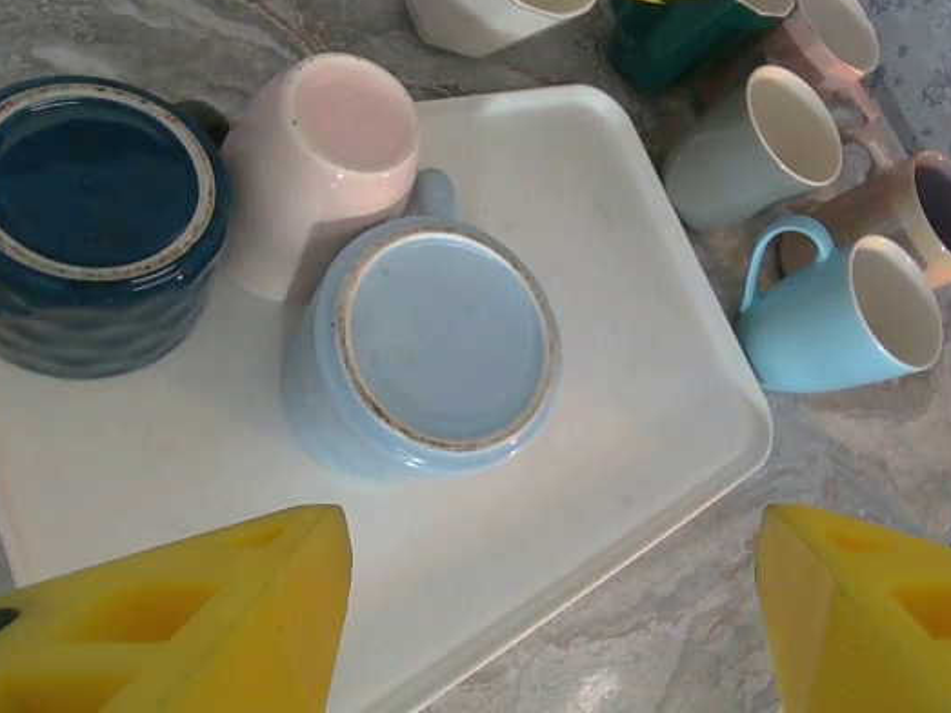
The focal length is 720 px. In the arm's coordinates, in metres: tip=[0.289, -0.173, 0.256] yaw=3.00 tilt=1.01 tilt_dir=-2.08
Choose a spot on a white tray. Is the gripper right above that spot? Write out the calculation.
White tray: at (120, 466)
Going straight down, the gripper lands at: (251, 602)
Error right in the image: about -0.056 m
Error up in the image: about 0.047 m
Image right, in the arm's axes = (cos(yaw), sin(yaw)) = (cos(3.00), sin(3.00)) = (-0.990, 0.141)
Image up, in the arm's axes = (-sin(yaw), cos(yaw)) = (-0.141, -0.990)
Move = error right * image right + error up * image up = -0.056 * (-0.990, 0.141) + 0.047 * (-0.141, -0.990) = (0.049, -0.054) m
New position = tip + move = (0.289, -0.173) + (0.049, -0.054) = (0.338, -0.227) m
Distance to move = sqrt(0.049^2 + (-0.054)^2) = 0.073 m
Lined up (within 0.02 m)? 0.073 >= 0.02, so no
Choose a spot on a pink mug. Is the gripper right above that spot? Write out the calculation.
Pink mug: at (322, 148)
Going straight down, the gripper lands at: (251, 602)
Error right in the image: about -0.017 m, ignoring height (the point only appears right of the landing spot because of the viewpoint)
Error up in the image: about 0.144 m
Image right, in the arm's axes = (cos(yaw), sin(yaw)) = (cos(3.00), sin(3.00)) = (-0.990, 0.141)
Image up, in the arm's axes = (-sin(yaw), cos(yaw)) = (-0.141, -0.990)
Move = error right * image right + error up * image up = -0.017 * (-0.990, 0.141) + 0.144 * (-0.141, -0.990) = (-0.003, -0.145) m
New position = tip + move = (0.289, -0.173) + (-0.003, -0.145) = (0.286, -0.318) m
Distance to move = sqrt((-0.003)^2 + (-0.145)^2) = 0.145 m
Lined up (within 0.02 m)? 0.145 >= 0.02, so no
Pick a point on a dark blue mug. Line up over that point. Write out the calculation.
Dark blue mug: at (91, 184)
Going straight down, the gripper lands at: (251, 602)
Error right in the image: about -0.083 m
Error up in the image: about 0.117 m
Image right, in the arm's axes = (cos(yaw), sin(yaw)) = (cos(3.00), sin(3.00)) = (-0.990, 0.141)
Image up, in the arm's axes = (-sin(yaw), cos(yaw)) = (-0.141, -0.990)
Move = error right * image right + error up * image up = -0.083 * (-0.990, 0.141) + 0.117 * (-0.141, -0.990) = (0.066, -0.128) m
New position = tip + move = (0.289, -0.173) + (0.066, -0.128) = (0.355, -0.301) m
Distance to move = sqrt(0.066^2 + (-0.128)^2) = 0.144 m
Already lined up (within 0.02 m)? 0.144 >= 0.02, so no
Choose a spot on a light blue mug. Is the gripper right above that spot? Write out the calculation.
Light blue mug: at (855, 321)
Going straight down, the gripper lands at: (251, 602)
Error right in the image: about 0.276 m
Error up in the image: about 0.145 m
Image right, in the arm's axes = (cos(yaw), sin(yaw)) = (cos(3.00), sin(3.00)) = (-0.990, 0.141)
Image up, in the arm's axes = (-sin(yaw), cos(yaw)) = (-0.141, -0.990)
Move = error right * image right + error up * image up = 0.276 * (-0.990, 0.141) + 0.145 * (-0.141, -0.990) = (-0.294, -0.105) m
New position = tip + move = (0.289, -0.173) + (-0.294, -0.105) = (-0.005, -0.278) m
Distance to move = sqrt((-0.294)^2 + (-0.105)^2) = 0.312 m
Lined up (within 0.02 m)? 0.312 >= 0.02, so no
